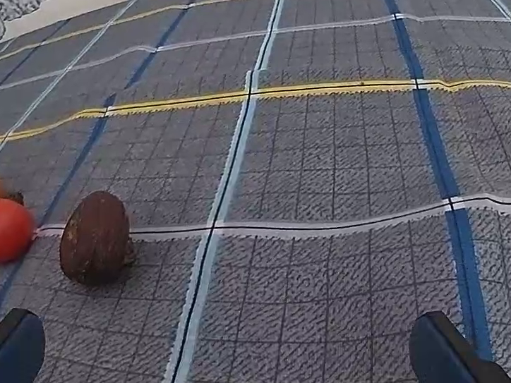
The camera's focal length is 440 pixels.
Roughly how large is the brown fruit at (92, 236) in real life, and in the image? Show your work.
Physical size ≈ 4.1 cm
Edges: (85, 195), (102, 286)
Size in the image = √((102 - 85)² + (286 - 195)²) = 93 px
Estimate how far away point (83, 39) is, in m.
0.468
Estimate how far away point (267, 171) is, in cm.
21.6
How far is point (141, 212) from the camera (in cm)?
21.7
